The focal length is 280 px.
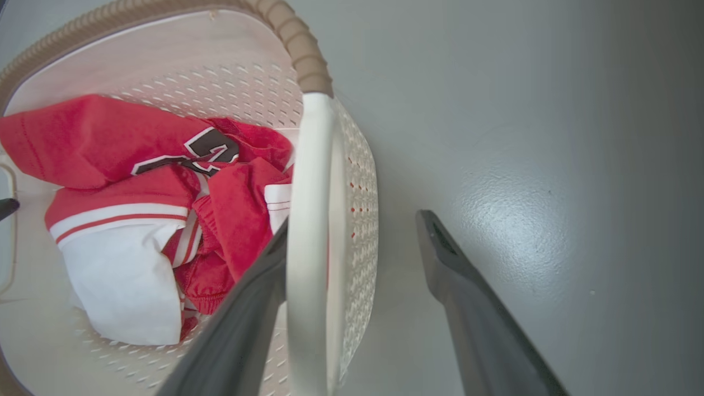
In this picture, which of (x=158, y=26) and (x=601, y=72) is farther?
(x=601, y=72)

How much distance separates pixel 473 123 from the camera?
0.193 m

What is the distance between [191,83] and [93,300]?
177 mm

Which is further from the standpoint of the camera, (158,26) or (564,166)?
(564,166)

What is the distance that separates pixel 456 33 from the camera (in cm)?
20.0

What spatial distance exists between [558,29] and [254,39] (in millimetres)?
195

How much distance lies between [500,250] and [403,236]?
0.065m

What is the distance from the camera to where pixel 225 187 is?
18.7 centimetres

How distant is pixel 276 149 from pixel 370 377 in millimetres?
192

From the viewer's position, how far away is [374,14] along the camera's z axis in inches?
8.82

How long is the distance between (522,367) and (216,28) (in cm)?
16.4

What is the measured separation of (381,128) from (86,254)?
0.778 feet

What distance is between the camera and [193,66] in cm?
15.5

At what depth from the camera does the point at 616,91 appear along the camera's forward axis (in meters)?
0.162

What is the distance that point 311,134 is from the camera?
79 mm

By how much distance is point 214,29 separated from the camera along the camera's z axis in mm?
124

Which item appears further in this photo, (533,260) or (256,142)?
(256,142)

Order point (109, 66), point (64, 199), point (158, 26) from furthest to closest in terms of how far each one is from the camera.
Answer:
point (64, 199)
point (109, 66)
point (158, 26)

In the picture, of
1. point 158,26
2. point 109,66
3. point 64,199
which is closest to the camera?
point 158,26

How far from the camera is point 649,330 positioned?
151mm

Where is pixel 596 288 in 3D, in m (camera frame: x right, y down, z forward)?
(0.150, 0.056, 0.162)

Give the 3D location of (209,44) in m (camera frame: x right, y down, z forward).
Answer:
(-0.072, -0.078, 0.135)

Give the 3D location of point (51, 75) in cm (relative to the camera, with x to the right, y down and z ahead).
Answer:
(-18.3, -7.4, 15.4)
